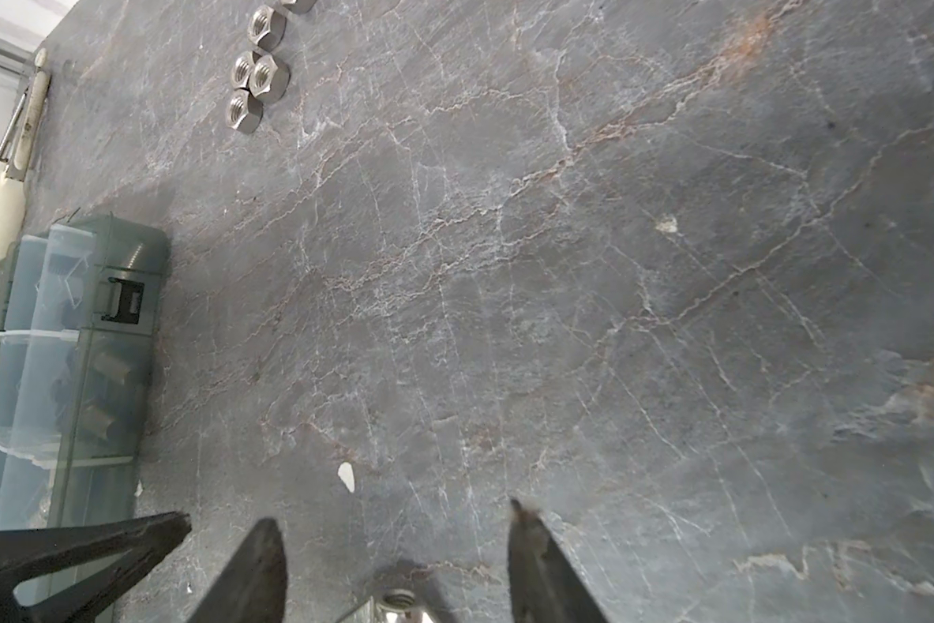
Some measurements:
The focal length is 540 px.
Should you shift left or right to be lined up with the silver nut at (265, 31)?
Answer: left
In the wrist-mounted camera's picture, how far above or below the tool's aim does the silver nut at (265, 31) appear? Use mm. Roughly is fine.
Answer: 47 millimeters up
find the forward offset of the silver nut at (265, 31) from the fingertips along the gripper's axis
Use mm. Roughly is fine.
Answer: 296 millimeters
